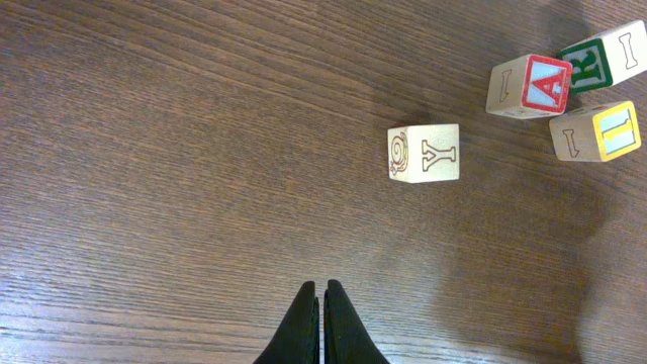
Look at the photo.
At what distance from the camera does the yellow block at 601,131 appear?
19.4 cm

Depth to the lone block at 423,152, please.
17.5 cm

What's the depth to pixel 559,183?
22.9 cm

